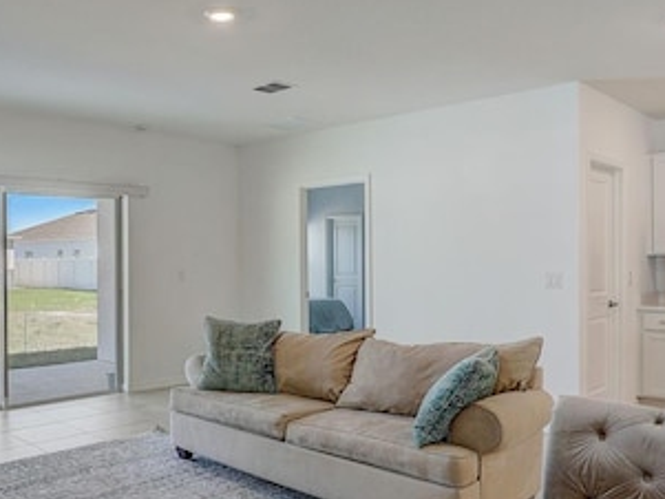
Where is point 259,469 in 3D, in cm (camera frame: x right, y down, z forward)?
(-42, 124, 371)

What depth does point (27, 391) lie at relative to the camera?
228 inches

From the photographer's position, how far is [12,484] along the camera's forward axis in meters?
3.59

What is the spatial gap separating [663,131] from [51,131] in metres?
5.57

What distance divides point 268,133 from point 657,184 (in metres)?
3.59

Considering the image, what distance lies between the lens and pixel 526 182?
17.9ft

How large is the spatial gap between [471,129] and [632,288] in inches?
79.2

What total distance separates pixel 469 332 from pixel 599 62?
2.25 meters

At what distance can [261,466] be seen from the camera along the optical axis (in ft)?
12.1

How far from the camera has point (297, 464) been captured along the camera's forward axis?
3.52m

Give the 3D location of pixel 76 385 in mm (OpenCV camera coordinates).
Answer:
(-2510, 1330, 6207)

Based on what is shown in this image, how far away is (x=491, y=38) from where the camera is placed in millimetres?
4118

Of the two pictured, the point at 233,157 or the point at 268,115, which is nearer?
the point at 268,115

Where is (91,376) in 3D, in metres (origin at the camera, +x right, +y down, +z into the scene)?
(-2.42, 1.27, 6.38)

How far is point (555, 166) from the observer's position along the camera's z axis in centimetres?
531

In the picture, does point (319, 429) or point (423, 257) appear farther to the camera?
point (423, 257)

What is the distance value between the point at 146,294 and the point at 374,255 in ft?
7.53

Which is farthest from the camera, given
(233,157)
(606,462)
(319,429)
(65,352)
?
(233,157)

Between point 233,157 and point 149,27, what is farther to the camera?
point 233,157

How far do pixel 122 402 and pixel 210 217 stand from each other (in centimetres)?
233

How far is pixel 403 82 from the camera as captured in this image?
200 inches

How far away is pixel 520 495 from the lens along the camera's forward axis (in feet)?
11.3

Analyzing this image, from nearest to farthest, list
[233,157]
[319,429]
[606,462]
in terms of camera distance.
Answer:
[606,462] → [319,429] → [233,157]
